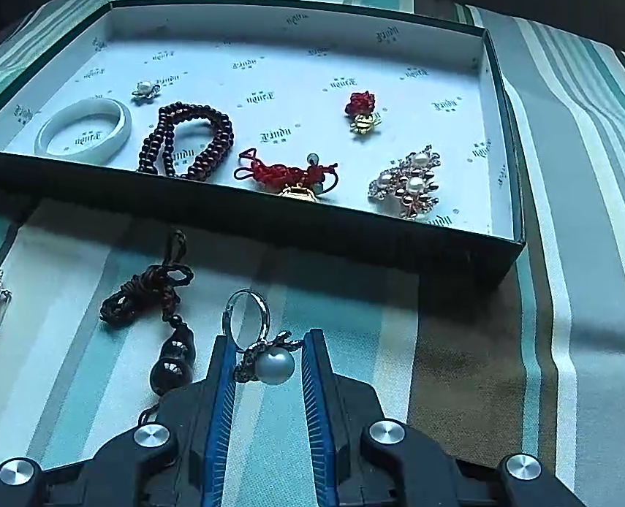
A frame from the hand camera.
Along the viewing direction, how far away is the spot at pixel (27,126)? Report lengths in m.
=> ~0.274 m
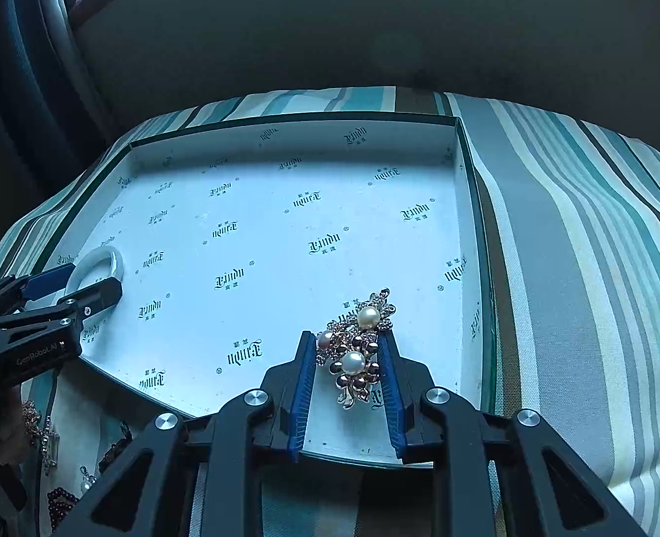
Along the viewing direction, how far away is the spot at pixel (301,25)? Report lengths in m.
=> ~0.452 m
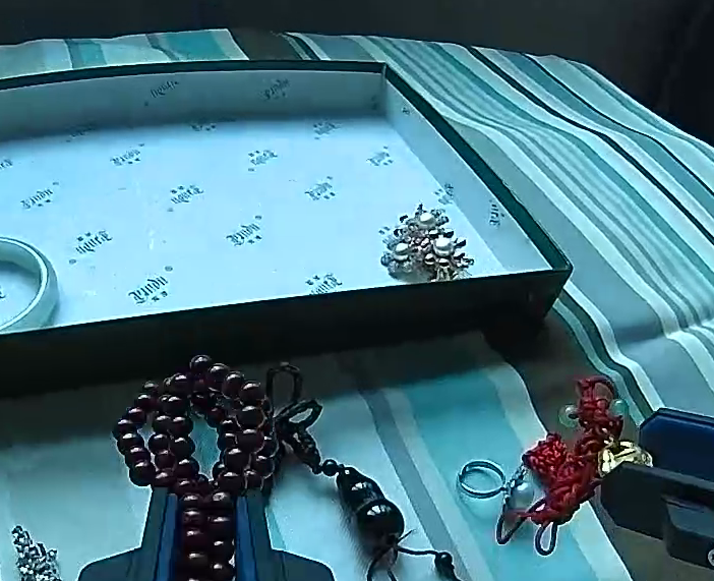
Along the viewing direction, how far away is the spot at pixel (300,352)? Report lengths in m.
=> ~0.249 m
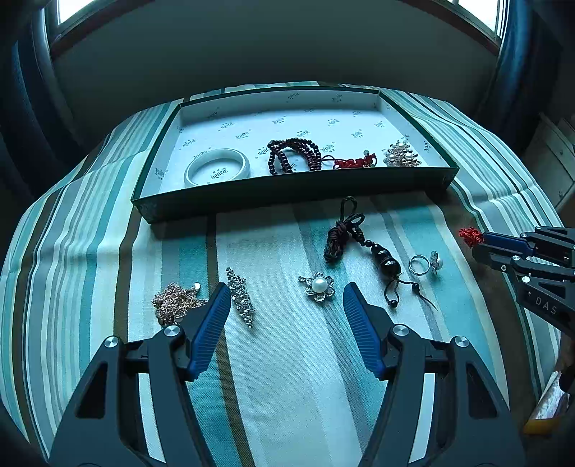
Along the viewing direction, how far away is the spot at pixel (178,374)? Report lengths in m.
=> ~0.055 m
